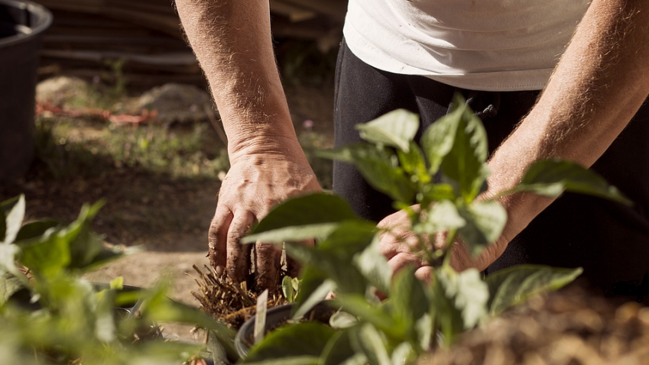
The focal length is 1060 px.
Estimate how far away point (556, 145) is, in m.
1.478
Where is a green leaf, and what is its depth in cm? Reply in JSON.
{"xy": [566, 181], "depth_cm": 99.9}
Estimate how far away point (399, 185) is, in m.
1.038
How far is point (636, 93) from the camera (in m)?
1.517
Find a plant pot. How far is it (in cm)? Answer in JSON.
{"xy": [278, 321], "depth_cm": 122.6}
